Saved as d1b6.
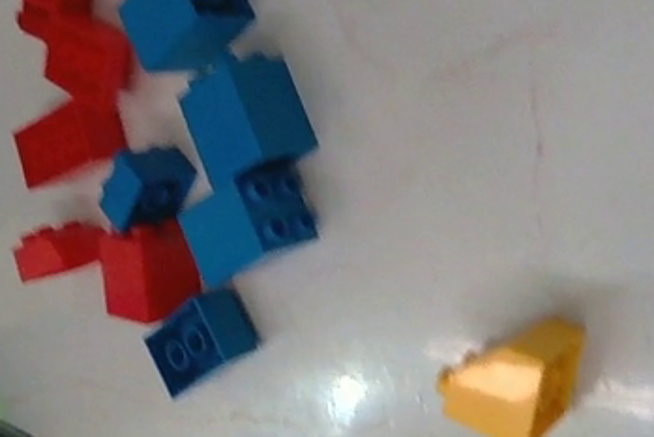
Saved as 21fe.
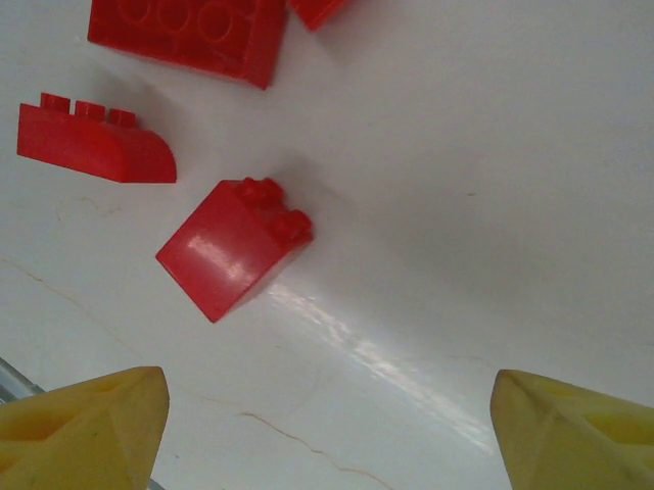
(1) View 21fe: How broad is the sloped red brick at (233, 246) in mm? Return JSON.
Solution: {"value_mm": 31}
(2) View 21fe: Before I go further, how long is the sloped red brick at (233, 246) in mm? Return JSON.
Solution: {"value_mm": 50}
